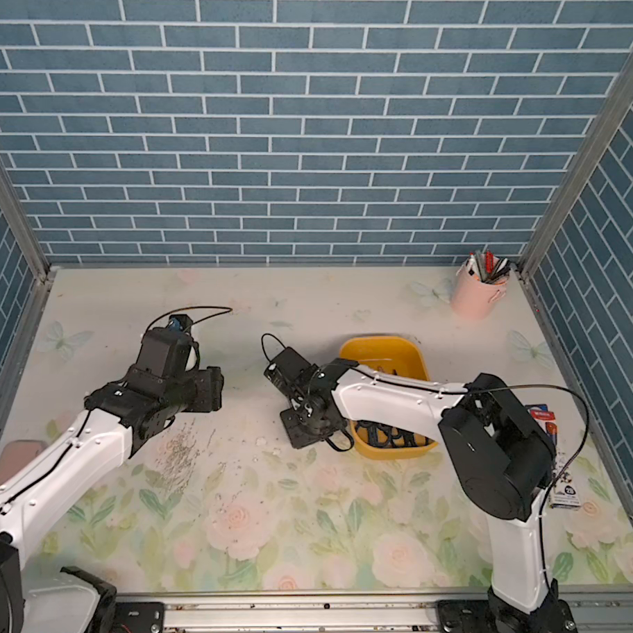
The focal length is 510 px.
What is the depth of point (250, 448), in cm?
94.3
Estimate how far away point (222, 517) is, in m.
0.861
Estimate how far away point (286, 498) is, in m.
0.881
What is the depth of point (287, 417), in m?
0.867
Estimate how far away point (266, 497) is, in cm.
88.3
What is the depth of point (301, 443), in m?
0.854
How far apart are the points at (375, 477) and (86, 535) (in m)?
0.500
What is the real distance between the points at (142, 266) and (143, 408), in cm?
73.4
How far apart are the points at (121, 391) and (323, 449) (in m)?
0.457
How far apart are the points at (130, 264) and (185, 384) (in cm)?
61.9
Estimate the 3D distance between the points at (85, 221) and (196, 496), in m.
0.668
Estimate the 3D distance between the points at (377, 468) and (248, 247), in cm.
59.2
